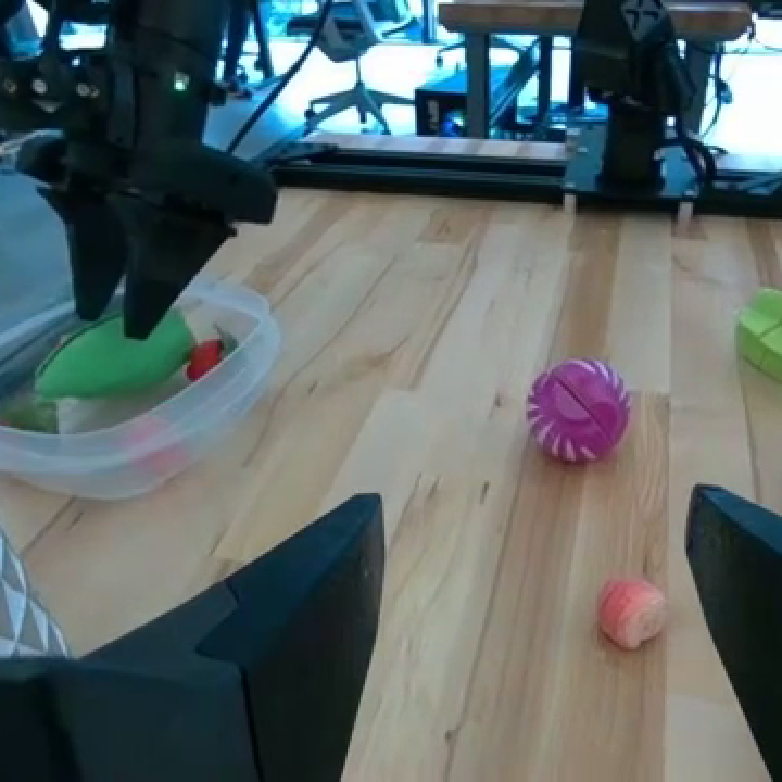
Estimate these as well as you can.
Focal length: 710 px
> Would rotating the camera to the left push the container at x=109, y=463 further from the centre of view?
no
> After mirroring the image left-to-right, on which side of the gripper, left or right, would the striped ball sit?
left
